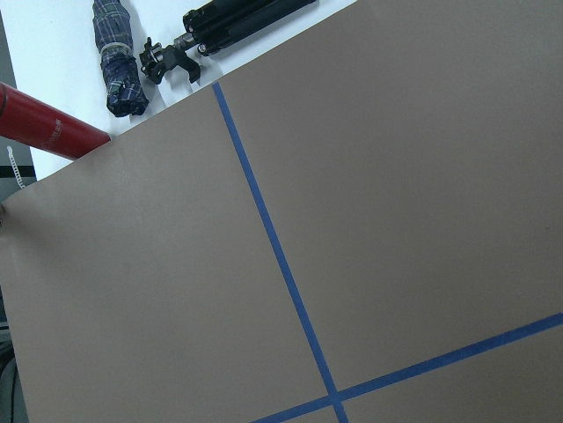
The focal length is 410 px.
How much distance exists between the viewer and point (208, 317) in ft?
1.59

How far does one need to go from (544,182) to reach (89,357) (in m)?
0.56

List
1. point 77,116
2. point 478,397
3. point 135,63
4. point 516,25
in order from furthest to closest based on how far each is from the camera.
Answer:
point 77,116 → point 135,63 → point 516,25 → point 478,397

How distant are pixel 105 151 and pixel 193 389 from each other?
1.099 ft

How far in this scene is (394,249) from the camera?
0.43 m

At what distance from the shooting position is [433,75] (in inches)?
17.64

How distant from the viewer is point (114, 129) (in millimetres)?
687

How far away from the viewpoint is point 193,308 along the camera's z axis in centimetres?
49.3

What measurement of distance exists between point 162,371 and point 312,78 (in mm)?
395

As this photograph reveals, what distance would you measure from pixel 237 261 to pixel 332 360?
0.15 metres

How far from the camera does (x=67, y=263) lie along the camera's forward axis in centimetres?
55.8

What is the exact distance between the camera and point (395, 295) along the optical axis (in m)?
0.43

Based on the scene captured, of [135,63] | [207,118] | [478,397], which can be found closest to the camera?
[478,397]

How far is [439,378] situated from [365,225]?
0.554 ft

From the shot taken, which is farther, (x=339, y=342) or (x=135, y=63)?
(x=135, y=63)

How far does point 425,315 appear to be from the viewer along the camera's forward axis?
0.41 meters

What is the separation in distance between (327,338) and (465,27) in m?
0.37

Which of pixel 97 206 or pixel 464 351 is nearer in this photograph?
pixel 464 351

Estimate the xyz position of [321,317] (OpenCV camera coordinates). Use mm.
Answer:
(43, 113, 446)

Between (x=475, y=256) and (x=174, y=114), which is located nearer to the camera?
(x=475, y=256)

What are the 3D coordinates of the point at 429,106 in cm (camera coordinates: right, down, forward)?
(16.0, -11.7, 44.4)

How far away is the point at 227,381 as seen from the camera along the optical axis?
1.535ft

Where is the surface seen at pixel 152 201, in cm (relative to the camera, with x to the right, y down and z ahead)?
(-16.8, -1.6, 53.2)
